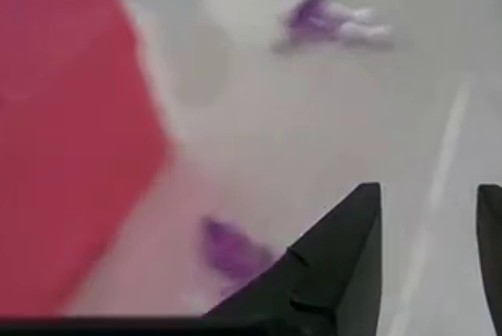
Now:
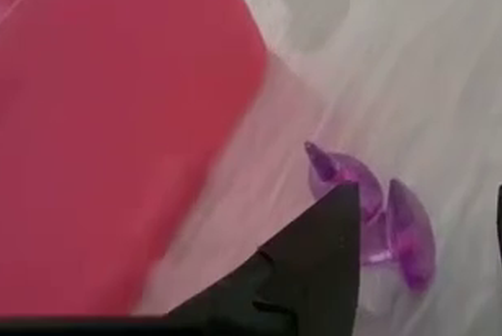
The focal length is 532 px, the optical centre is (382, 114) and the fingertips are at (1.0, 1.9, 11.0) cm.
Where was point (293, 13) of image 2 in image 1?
[185, 110]
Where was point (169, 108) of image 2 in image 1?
[91, 188]
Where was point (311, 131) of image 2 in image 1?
[203, 208]
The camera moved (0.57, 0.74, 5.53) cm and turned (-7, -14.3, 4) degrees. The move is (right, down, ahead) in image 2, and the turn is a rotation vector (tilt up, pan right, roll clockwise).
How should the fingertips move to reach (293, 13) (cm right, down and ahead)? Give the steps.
Match in image 1: (185, 110)
Lens distortion: small
With the camera's turn undone = (185, 110) rotated by (7, 14.3, -4) degrees = (323, 55)
Shift in y = 55 - 13 = 42 px
Pixels from centre = 55 - 114 = -59 px
Depth = (focal length * move down - pixels from centre * move ahead) / shift = (532 * 0.74 - (-59) * 5.53) / 42 = (393.68 - (-326.27)) / 42 = 719.95 / 42 = 17.1 cm
Right of the camera = (x - centre x) * depth / focal length = (293 - 382) * 17.1 / 532 = -2.9 cm
Down from the camera = (y - centre y) * depth / focal length = (13 - 114) * 17.1 / 532 = -3.2 cm
From the fingertips = (right, down, depth) - fingertips = (-2.9, -3.2, 17.1) - (1.0, 1.9, 11.0) = (-3.9, -5.1, 6.1) cm
Would closing now pinch that exact spot? no
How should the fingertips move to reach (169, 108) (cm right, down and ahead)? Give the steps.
Match in image 1: (91, 188)
Lens distortion: small
With the camera's turn undone = (91, 188) rotated by (7, 14.3, -4) degrees = (251, 132)
Shift in x = 251 - 169 = 82 px
Pixels from centre = 251 - 382 = -131 px
Depth = (focal length * move right - pixels from centre * move ahead) / shift = (532 * 0.57 - (-131) * 5.53) / 82 = (303.24 - (-724.43)) / 82 = 1027.67 / 82 = 12.5 cm
Right of the camera = (x - centre x) * depth / focal length = (169 - 382) * 12.5 / 532 = -5.0 cm
Down from the camera = (y - centre y) * depth / focal length = (108 - 114) * 12.5 / 532 = -0.1 cm
From the fingertips = (right, down, depth) - fingertips = (-5.0, -0.1, 12.5) - (1.0, 1.9, 11.0) = (-6.0, -2.0, 1.5) cm
Would closing now pinch that exact spot? no
